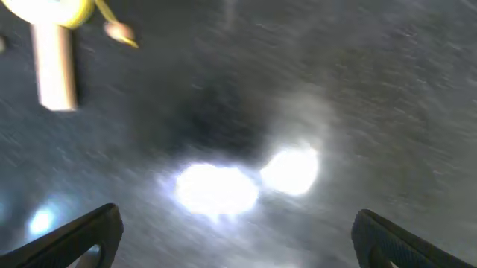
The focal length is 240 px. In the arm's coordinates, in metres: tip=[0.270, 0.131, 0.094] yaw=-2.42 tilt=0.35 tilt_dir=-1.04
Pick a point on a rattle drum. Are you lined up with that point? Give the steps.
Rattle drum: at (56, 68)
Going straight down, the gripper lands at: (231, 161)
Error right in the image ≈ -0.111 m
Error up in the image ≈ 0.062 m
Image right, in the arm's axes = (cos(yaw), sin(yaw)) = (cos(-2.42), sin(-2.42)) = (-0.751, -0.661)
Image up, in the arm's axes = (-sin(yaw), cos(yaw)) = (0.661, -0.751)
Move = error right × image right + error up × image up = -0.111 × (-0.751, -0.661) + 0.062 × (0.661, -0.751) = (0.124, 0.027) m
Target = tip + move = (0.270, 0.131) + (0.124, 0.027) = (0.394, 0.158) m
Distance to move = √(0.124² + 0.027²) = 0.127 m
Lined up (within 0.02 m)? 0.127 ≥ 0.02, so no
